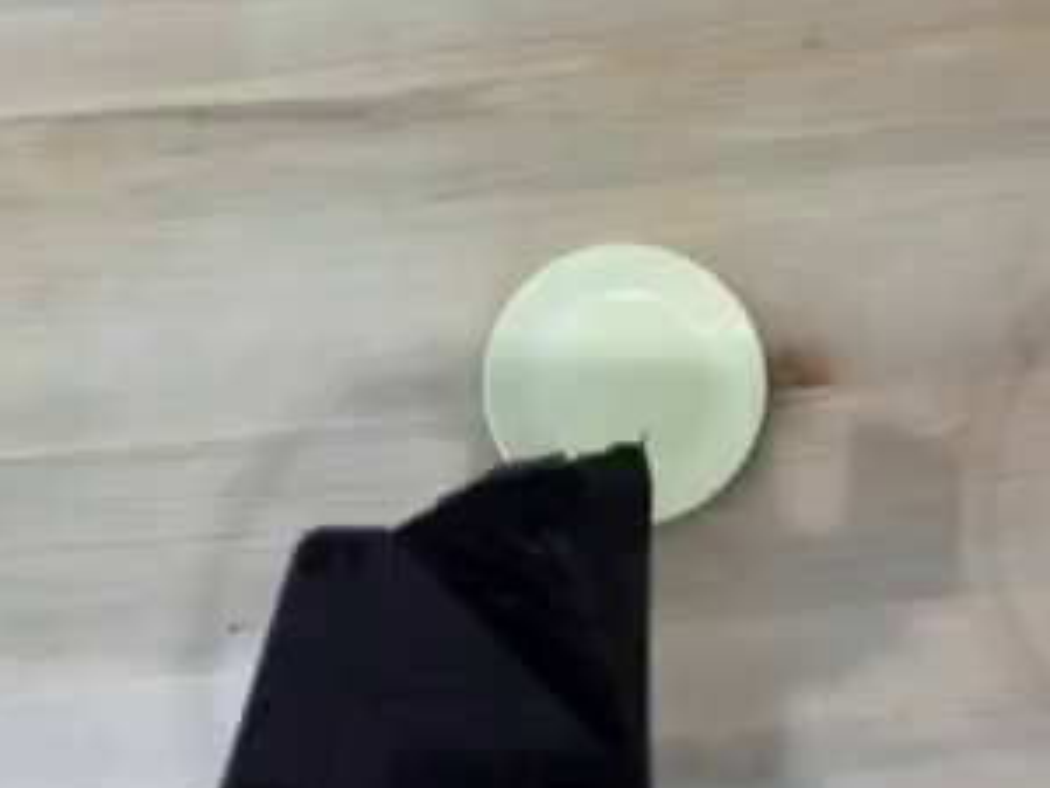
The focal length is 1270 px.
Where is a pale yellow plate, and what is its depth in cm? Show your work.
Position in the image: (628, 348)
Edges: (502, 318), (760, 426)
Size in pixels = sqrt((760 - 502)^2 + (426 - 318)^2) = 280 px
Physical size ≈ 11.4 cm
Depth = focal length * physical size / size in pixels = 1270 * 11.4 / 280 = 51.7 cm
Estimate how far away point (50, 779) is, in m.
0.50
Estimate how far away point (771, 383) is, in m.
0.53
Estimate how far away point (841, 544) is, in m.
0.53
